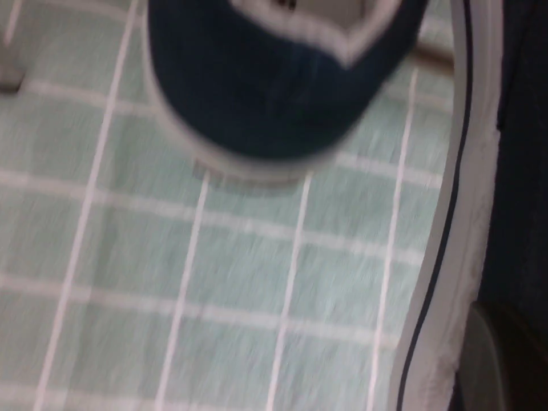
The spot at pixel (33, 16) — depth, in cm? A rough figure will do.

around 24 centimetres

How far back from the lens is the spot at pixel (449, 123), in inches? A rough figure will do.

around 11 inches

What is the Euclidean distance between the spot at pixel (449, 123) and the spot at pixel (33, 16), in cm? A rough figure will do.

around 21 centimetres

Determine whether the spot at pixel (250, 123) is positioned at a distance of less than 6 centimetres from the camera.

no

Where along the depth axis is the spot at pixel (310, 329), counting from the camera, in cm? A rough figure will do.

around 24 centimetres

